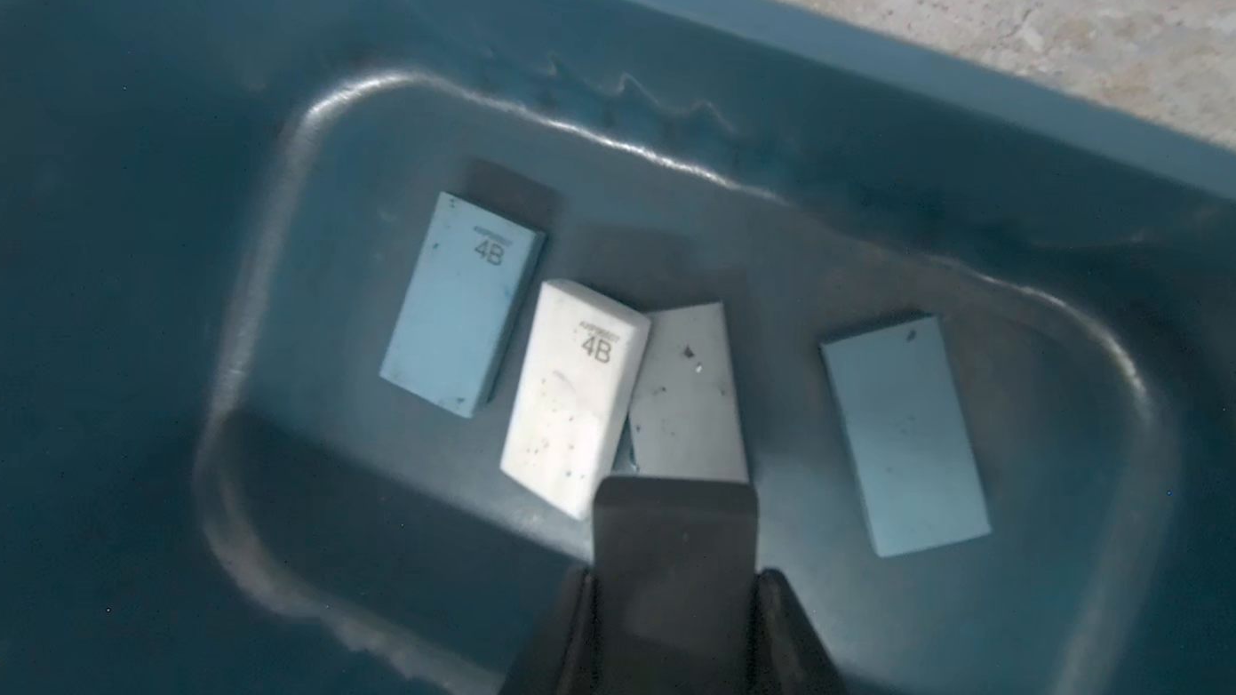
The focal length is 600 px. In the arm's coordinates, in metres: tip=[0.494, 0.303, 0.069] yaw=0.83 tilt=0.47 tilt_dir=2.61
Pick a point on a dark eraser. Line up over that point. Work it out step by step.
Dark eraser: at (673, 523)
Going straight down, the gripper lands at: (684, 603)
Gap right in the picture ≈ 0.000 m
Gap up in the picture ≈ 0.015 m
Picture right, in the arm's axes = (cos(yaw), sin(yaw)) = (cos(0.83), sin(0.83)) = (0.675, 0.738)
Picture up, in the arm's axes = (-sin(yaw), cos(yaw)) = (-0.738, 0.675)
Move = gap right × picture right + gap up × picture up = 0.000 × (0.675, 0.738) + 0.015 × (-0.738, 0.675) = (-0.011, 0.010) m
Goal = tip + move = (0.494, 0.303) + (-0.011, 0.010) = (0.483, 0.313) m
Distance to move = √((-0.011)² + 0.010²) = 0.015 m
Lined up before moving (within 0.02 m)? 0.015 < 0.02, so yes
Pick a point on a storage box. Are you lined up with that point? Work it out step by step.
Storage box: at (96, 144)
Going straight down, the gripper lands at: (684, 603)
Gap right in the picture ≈ -0.113 m
Gap up in the picture ≈ 0.070 m
Picture right, in the arm's axes = (cos(yaw), sin(yaw)) = (cos(0.83), sin(0.83)) = (0.675, 0.738)
Picture up, in the arm's axes = (-sin(yaw), cos(yaw)) = (-0.738, 0.675)
Move = gap right × picture right + gap up × picture up = -0.113 × (0.675, 0.738) + 0.070 × (-0.738, 0.675) = (-0.128, -0.036) m
Goal = tip + move = (0.494, 0.303) + (-0.128, -0.036) = (0.366, 0.267) m
Distance to move = √((-0.128)² + (-0.036)²) = 0.133 m
Lined up (within 0.02 m)? 0.133 ≥ 0.02, so no
